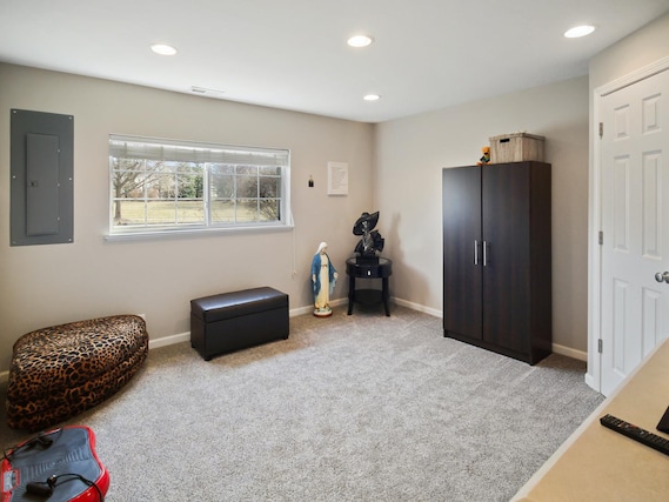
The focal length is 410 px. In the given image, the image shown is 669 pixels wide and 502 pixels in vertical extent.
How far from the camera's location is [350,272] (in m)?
4.78

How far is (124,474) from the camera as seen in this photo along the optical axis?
200 centimetres

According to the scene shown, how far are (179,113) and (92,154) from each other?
2.83ft

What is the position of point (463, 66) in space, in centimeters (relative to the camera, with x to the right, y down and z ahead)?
(99, -141, 313)

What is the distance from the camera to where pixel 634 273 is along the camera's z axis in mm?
2559

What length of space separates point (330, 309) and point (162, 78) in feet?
9.67

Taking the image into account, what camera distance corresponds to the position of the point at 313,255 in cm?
489

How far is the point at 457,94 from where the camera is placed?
3927 millimetres

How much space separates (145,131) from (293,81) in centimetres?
139

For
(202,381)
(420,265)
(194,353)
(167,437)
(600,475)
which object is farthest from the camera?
(420,265)

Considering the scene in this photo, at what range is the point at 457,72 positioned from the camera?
129 inches

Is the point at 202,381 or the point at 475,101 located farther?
the point at 475,101

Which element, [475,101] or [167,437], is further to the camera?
[475,101]

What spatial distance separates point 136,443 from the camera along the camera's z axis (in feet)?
7.42

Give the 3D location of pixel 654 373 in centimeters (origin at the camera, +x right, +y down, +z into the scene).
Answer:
(105, 40, 136)

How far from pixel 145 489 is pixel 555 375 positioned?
2.91 m

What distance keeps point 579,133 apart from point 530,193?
0.66 metres

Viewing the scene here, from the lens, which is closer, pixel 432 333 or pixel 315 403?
pixel 315 403

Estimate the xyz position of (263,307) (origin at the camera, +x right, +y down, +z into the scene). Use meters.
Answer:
(-0.67, 0.53, 3.81)

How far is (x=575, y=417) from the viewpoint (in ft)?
8.37

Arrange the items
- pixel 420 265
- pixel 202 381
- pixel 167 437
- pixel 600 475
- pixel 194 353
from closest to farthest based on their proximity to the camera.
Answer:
1. pixel 600 475
2. pixel 167 437
3. pixel 202 381
4. pixel 194 353
5. pixel 420 265

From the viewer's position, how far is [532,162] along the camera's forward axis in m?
3.34

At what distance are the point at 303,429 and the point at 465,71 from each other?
289 centimetres
